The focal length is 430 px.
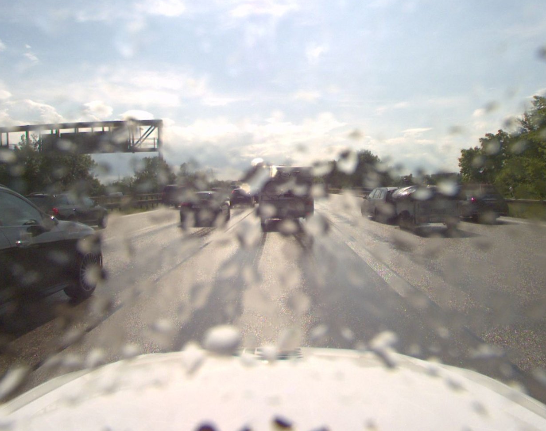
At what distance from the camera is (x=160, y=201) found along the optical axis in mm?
34447

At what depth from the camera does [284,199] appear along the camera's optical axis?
16.4 meters

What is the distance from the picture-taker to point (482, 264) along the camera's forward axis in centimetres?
824

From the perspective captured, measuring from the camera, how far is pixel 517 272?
7385 mm

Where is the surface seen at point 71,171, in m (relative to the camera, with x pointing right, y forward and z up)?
(-34.46, 71.47, 7.50)

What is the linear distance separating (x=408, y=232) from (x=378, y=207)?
425 cm

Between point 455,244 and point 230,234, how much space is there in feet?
21.6

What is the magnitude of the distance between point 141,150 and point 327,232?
29655 millimetres

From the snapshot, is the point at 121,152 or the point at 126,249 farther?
the point at 121,152

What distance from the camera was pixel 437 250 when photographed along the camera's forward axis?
9744 millimetres

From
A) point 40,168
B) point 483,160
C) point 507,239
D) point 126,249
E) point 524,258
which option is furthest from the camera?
point 40,168

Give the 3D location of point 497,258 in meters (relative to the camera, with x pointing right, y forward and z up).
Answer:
(4.45, 8.82, -0.83)

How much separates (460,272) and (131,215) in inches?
826

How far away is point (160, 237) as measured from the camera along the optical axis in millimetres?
13132

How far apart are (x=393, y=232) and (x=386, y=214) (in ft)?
9.61

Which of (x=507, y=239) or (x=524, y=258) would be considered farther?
(x=507, y=239)

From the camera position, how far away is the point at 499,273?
7367 millimetres

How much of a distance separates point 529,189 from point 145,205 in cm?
2596

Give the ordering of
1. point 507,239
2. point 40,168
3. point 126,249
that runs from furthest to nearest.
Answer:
point 40,168 → point 507,239 → point 126,249

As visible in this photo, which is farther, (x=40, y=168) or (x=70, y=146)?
(x=40, y=168)

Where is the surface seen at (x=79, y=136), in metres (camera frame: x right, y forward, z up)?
(-18.74, 40.40, 7.55)

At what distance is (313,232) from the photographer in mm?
16721

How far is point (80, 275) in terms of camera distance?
593 cm
